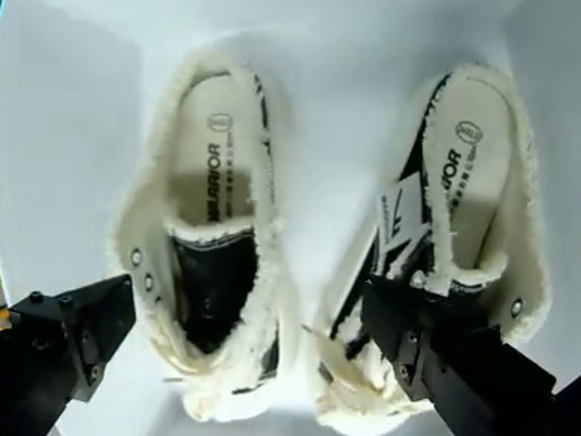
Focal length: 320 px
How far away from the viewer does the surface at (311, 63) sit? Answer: 7.6 inches
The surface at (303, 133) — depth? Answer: 8.0 inches
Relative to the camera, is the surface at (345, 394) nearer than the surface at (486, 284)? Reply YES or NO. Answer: NO
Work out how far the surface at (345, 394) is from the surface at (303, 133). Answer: 6.6 inches
